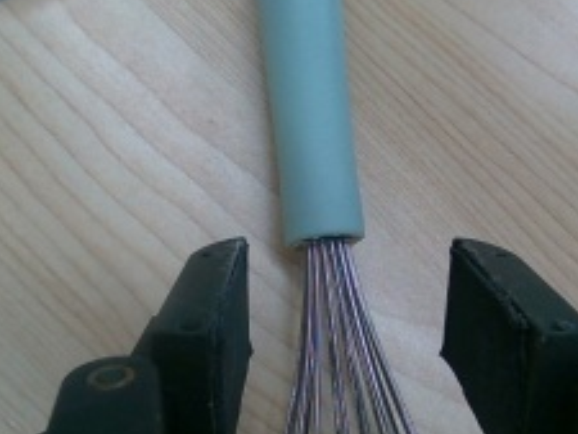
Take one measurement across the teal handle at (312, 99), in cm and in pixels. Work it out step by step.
True size ≈ 2.2 cm
Opposite edges: (271, 103), (347, 96)
Size in the image = √((347 − 271)² + (103 − 96)²) = 76 px
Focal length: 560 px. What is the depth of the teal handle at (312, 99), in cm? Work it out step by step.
Distance = focal length × true size / size in the image = 560 × 2.2 / 76 = 16.2 cm
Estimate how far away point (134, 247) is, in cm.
16.2
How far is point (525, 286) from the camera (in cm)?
8.4
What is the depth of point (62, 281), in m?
0.16
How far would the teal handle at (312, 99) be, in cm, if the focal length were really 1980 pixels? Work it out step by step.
Distance = focal length × true size / size in the image = 1980 × 2.2 / 76 = 57.3 cm
